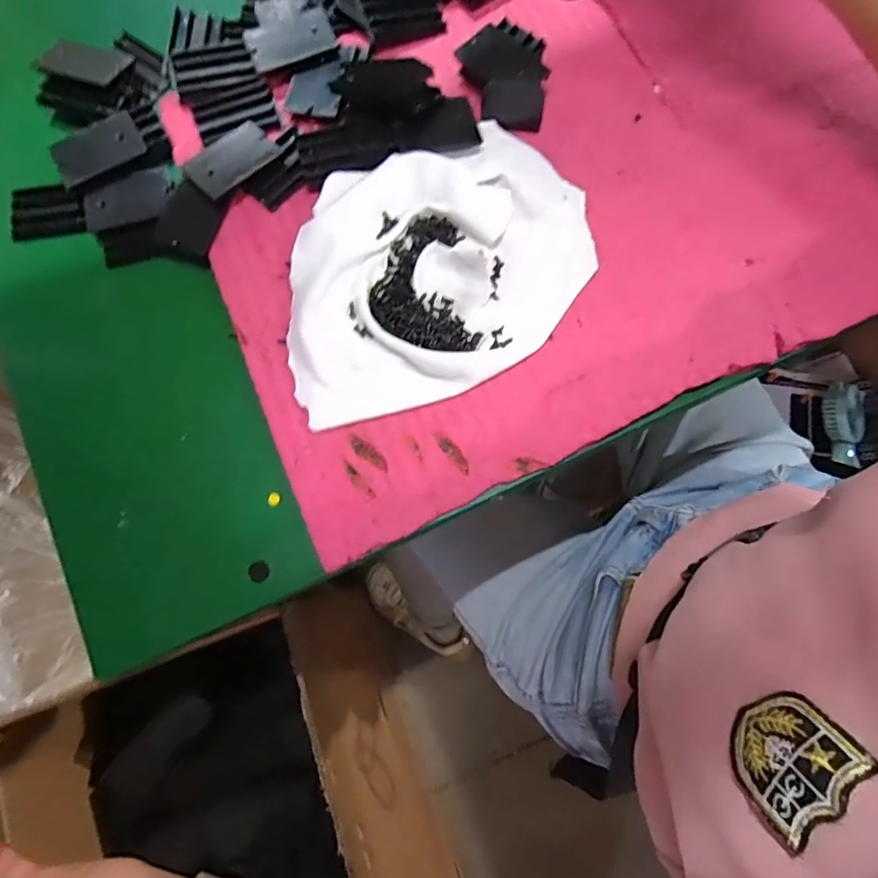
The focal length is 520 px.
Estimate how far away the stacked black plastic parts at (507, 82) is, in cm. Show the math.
Endpoints: (505, 19), (506, 129)
Actual span ≈ 7.3 cm
Apparent span = √((506 - 505)² + (129 - 19)²) = 110 px
Depth = focal length · actual span / apparent span = 520 · 7.3 / 110 = 34.5 cm
